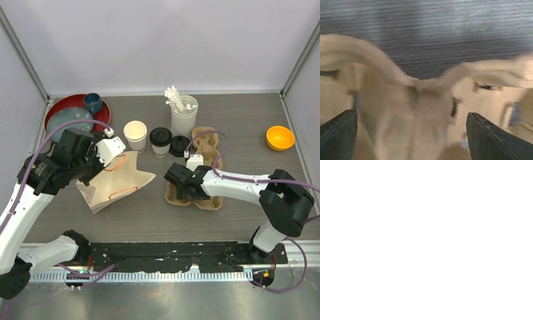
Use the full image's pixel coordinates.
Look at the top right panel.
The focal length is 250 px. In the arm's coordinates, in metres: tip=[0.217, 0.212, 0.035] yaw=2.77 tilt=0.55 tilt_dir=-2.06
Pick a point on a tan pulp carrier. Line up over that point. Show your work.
Tan pulp carrier: pixel (414, 97)
Going straight down, the gripper lands at: (410, 120)
Error right in the image ≈ 0.001 m
Error up in the image ≈ 0.022 m
Image right, in the arm's axes = (cos(yaw), sin(yaw)) = (cos(2.77), sin(2.77)) = (-0.932, 0.363)
Image up, in the arm's axes = (-sin(yaw), cos(yaw)) = (-0.363, -0.932)
Move = error right × image right + error up × image up = 0.001 × (-0.932, 0.363) + 0.022 × (-0.363, -0.932) = (-0.009, -0.020) m
New position = tip + move = (0.217, 0.212) + (-0.009, -0.020) = (0.208, 0.192) m
Length of the move = √((-0.009)² + (-0.020)²) = 0.022 m
Already lined up (within 0.02 m)? 0.022 ≥ 0.02, so no
